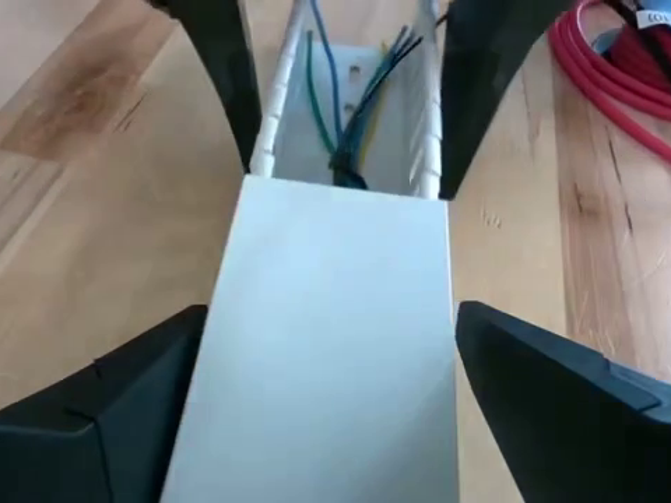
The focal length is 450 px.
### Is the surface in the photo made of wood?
Yes, it is.

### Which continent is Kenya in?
Kenya is in Africa.

### Does the gap between the lens and the red coil @ (624, 97) exceed 100 millimetres? Yes or no?
yes

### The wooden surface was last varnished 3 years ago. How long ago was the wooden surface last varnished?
3 years ago

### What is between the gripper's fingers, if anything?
A long, flat white piece

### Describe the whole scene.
A long white channel with a smooth white cover over its near part lies on a wooden surface, with dark gripper parts on both sides. Thin colored wires are visible in the open part of the channel. A coiled red cable sits at the upper right.

